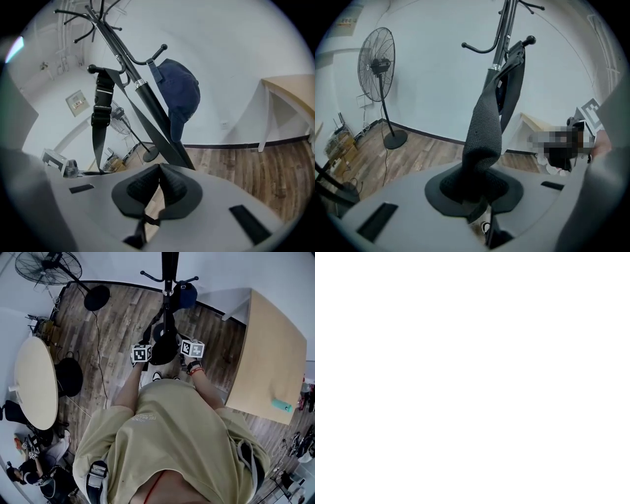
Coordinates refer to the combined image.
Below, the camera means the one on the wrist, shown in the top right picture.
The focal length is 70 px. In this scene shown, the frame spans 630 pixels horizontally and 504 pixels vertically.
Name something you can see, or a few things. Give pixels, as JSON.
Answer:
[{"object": "hook", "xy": [529, 39]}, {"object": "rack", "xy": [505, 29]}]

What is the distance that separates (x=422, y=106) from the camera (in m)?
0.90

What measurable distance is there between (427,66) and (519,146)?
5.725 feet

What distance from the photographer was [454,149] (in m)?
1.07

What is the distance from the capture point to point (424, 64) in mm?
629

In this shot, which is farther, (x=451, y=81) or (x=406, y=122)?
(x=406, y=122)

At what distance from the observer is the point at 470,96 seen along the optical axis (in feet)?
2.64

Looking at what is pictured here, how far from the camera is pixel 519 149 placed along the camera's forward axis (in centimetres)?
114.4

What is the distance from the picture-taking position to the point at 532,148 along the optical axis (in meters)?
1.14

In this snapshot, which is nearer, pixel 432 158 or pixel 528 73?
pixel 528 73

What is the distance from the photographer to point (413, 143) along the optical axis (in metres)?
0.97

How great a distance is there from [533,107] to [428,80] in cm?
136.6

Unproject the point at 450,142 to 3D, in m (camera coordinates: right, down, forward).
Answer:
(-0.353, 0.290, 1.157)

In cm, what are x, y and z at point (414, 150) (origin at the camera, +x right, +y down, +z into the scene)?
(-83.9, 37.3, 88.3)

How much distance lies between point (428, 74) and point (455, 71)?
33.1 centimetres

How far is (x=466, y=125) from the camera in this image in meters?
1.00

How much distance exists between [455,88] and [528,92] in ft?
2.86

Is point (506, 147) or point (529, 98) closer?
point (529, 98)
